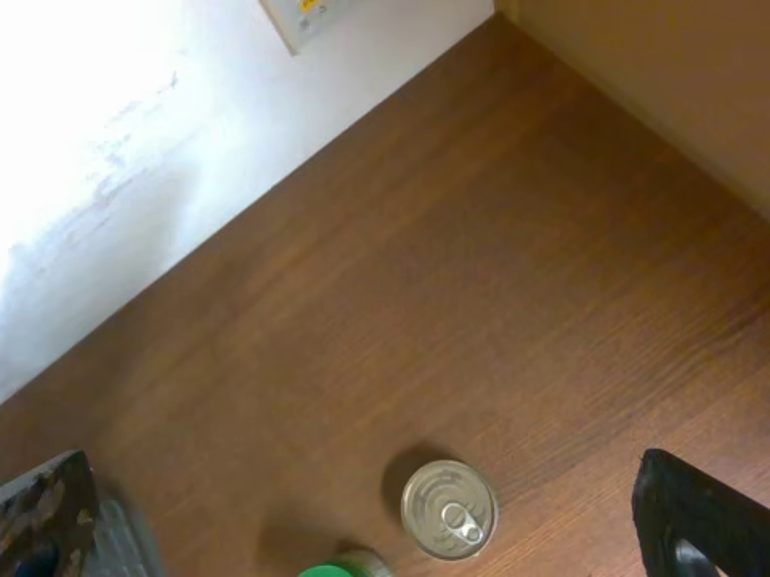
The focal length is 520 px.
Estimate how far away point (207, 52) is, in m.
0.437
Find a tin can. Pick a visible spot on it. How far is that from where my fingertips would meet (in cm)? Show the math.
Where the fingertips would meet: pixel (368, 477), depth ≈ 9.5 cm
Tin can: pixel (449, 507), depth ≈ 41.2 cm
Forward = object depth − fingertip depth = 41.2 − 9.5 = 31.7 cm
Right of the fingertips ≈ 6.4 cm
Down from the fingertips ≈ 14.0 cm
Total distance = √(forward² + right² + down²) = √(31.7² + 6.4² + 14.0²) = 35.2 cm
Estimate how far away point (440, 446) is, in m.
0.459
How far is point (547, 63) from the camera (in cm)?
55.3
